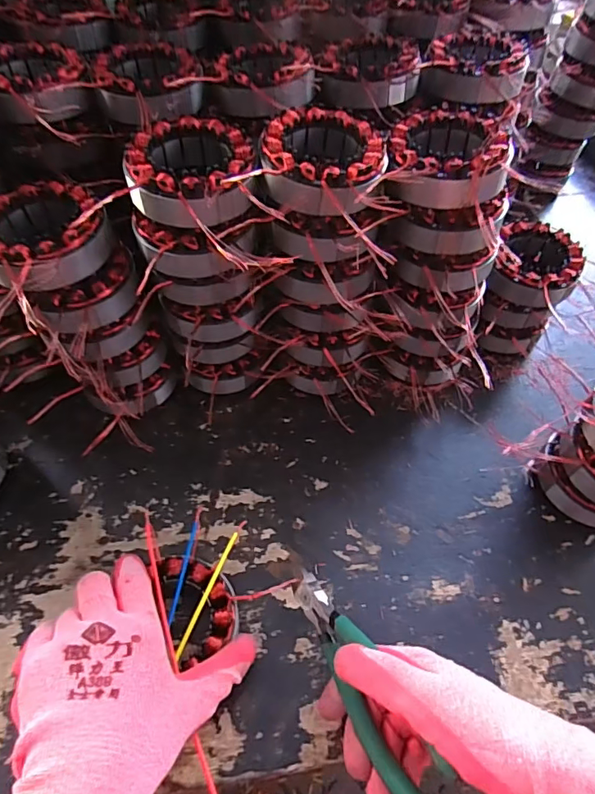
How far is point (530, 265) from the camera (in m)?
0.441
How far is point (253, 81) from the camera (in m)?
0.398
